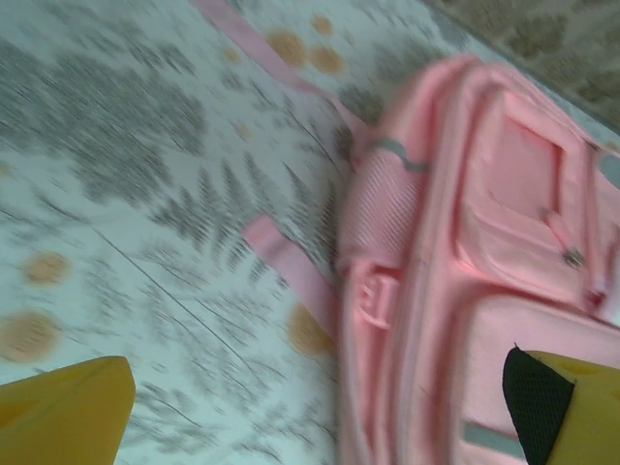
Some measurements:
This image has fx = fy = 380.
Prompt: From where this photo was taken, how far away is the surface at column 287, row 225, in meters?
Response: It's about 0.292 m away.

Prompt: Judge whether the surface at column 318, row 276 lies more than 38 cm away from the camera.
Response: no

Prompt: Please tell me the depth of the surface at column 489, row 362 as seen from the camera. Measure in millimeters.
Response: 232 mm.

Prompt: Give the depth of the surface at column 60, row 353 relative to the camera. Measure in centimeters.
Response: 21.4 cm from the camera.

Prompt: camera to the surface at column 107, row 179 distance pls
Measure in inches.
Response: 9.7 in from the camera.

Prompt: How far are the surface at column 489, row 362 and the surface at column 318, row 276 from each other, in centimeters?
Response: Approximately 13.0 cm.

